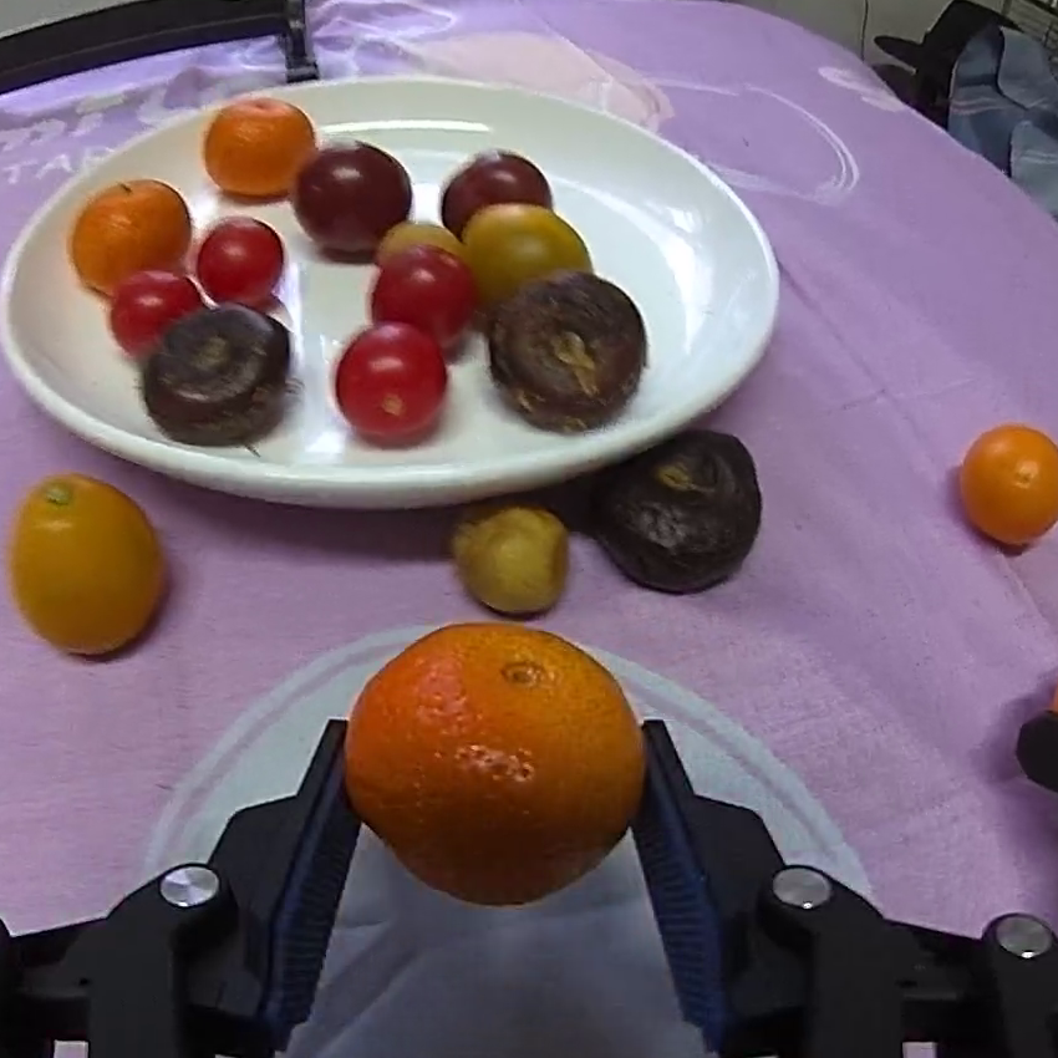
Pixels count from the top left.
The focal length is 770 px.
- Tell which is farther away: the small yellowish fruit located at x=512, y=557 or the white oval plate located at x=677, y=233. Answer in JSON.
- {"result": "white oval plate"}
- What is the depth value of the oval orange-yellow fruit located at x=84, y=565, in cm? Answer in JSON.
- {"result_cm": 14.5}
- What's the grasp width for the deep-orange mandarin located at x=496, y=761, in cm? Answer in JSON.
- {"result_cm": 3.9}
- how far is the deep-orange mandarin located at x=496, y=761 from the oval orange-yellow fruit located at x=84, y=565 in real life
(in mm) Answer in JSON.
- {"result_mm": 103}
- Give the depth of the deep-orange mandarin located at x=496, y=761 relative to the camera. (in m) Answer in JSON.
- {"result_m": 0.093}
